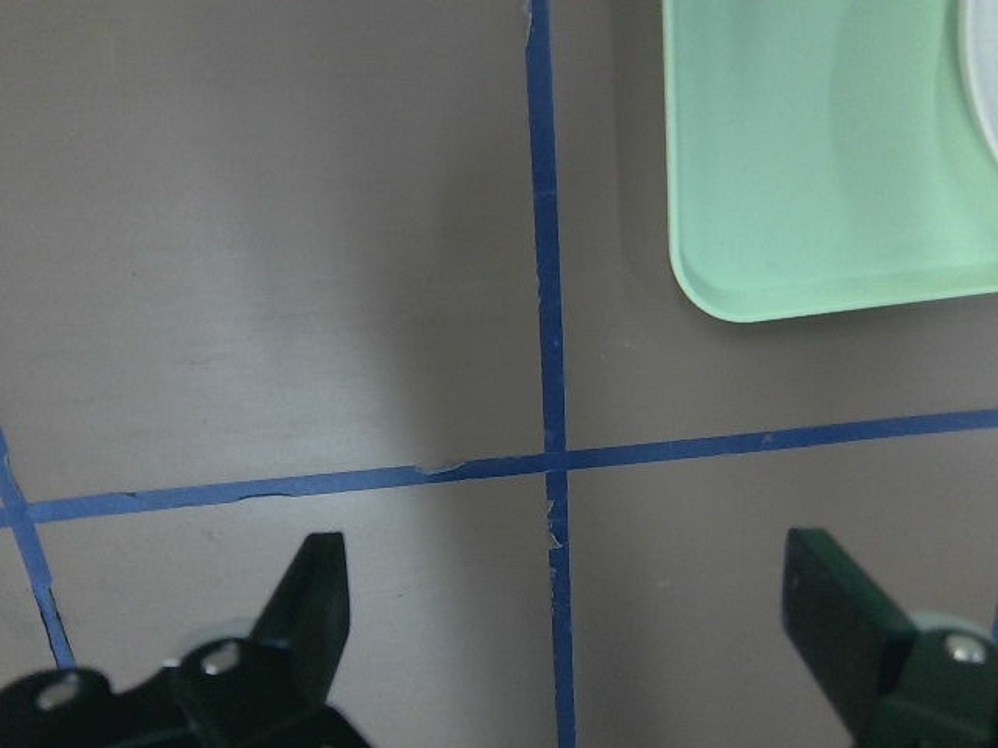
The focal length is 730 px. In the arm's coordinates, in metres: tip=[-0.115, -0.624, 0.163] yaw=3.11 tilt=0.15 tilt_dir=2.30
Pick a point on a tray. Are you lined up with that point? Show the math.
Tray: at (833, 170)
Going straight down, the gripper lands at: (506, 343)
Error right in the picture: about 0.139 m
Error up in the picture: about 0.069 m
Picture right, in the arm's axes = (cos(yaw), sin(yaw)) = (cos(3.11), sin(3.11)) = (-1.000, 0.032)
Picture up, in the arm's axes = (-sin(yaw), cos(yaw)) = (-0.032, -1.000)
Move = error right * picture right + error up * picture up = 0.139 * (-1.000, 0.032) + 0.069 * (-0.032, -1.000) = (-0.141, -0.065) m
Target = tip + move = (-0.115, -0.624) + (-0.141, -0.065) = (-0.256, -0.689) m
Distance to move = sqrt((-0.141)^2 + (-0.065)^2) = 0.155 m
Lined up (within 0.02 m)? 0.155 >= 0.02, so no
